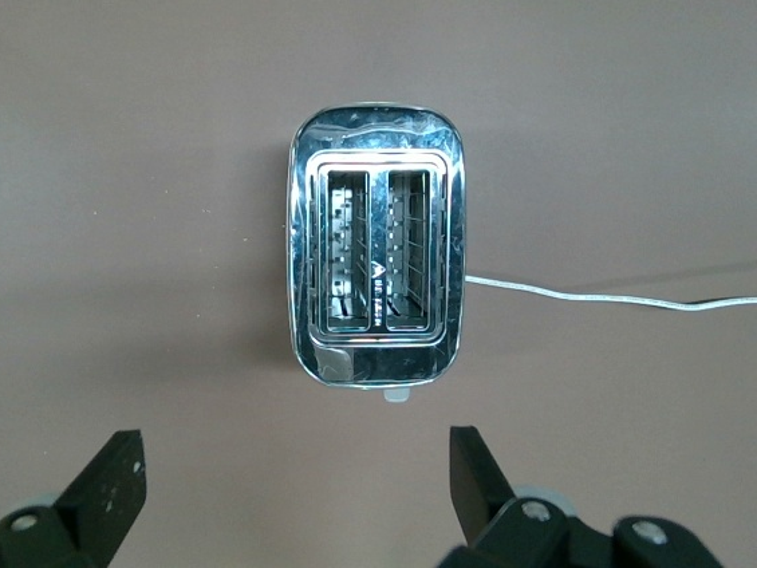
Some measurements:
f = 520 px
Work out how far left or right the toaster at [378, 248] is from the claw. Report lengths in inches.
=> right by 2.2 inches
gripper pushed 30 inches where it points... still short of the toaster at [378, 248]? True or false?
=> false
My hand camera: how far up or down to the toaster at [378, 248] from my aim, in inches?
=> up by 1.0 inches
